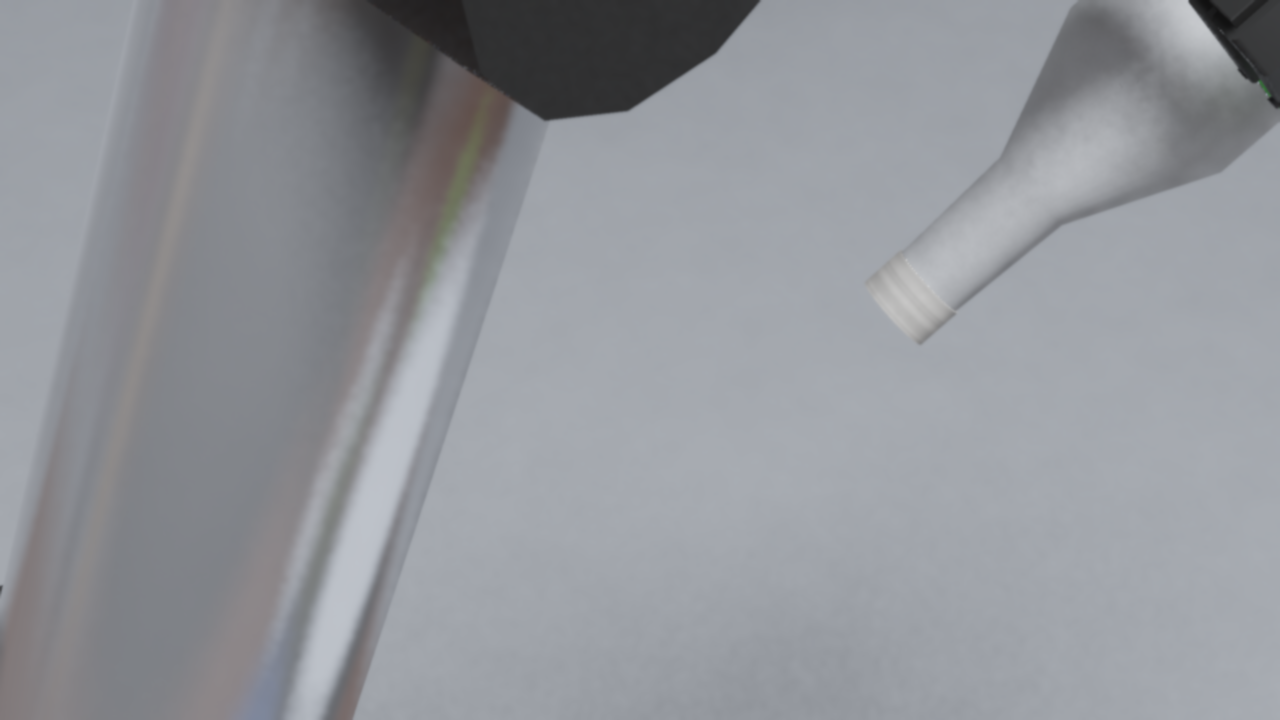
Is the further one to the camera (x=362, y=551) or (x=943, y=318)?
(x=943, y=318)

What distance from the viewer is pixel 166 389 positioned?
0.37 meters

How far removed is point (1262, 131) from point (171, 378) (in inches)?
17.69

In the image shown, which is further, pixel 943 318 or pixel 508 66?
pixel 943 318

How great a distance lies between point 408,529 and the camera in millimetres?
409

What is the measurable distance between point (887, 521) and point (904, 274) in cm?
114.2

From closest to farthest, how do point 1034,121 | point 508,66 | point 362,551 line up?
point 508,66 → point 362,551 → point 1034,121

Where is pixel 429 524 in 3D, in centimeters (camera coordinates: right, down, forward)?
(-18.2, 14.2, 182.6)

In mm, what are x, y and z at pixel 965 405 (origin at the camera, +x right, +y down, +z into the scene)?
(301, 42, 1955)

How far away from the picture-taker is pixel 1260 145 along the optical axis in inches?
88.15

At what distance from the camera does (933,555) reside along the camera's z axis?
1.83 meters

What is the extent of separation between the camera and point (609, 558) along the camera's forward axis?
1.81 m

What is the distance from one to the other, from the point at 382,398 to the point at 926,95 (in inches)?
76.69

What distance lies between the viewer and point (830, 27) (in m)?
2.35

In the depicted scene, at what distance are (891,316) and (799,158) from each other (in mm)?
1470

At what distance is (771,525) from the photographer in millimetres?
1844

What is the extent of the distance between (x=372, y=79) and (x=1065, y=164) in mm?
412

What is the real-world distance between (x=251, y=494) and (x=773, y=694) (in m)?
1.38

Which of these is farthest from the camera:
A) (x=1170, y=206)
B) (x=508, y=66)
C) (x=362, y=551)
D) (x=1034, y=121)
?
(x=1170, y=206)

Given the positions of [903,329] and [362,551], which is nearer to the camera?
[362,551]

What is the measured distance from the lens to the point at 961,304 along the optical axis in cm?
73.7

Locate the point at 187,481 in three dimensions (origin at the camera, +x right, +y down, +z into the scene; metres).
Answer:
(-0.080, 0.022, 0.376)

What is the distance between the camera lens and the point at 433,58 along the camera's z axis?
0.34m
